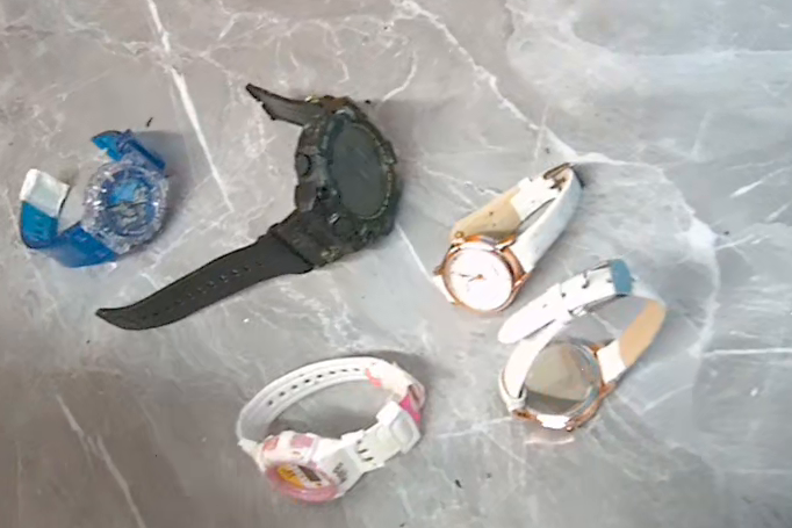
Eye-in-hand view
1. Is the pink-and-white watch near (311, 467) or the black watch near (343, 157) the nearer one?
the pink-and-white watch
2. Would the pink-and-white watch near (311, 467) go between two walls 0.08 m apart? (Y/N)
Y
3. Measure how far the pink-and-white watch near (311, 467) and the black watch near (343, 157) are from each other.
11.6 cm
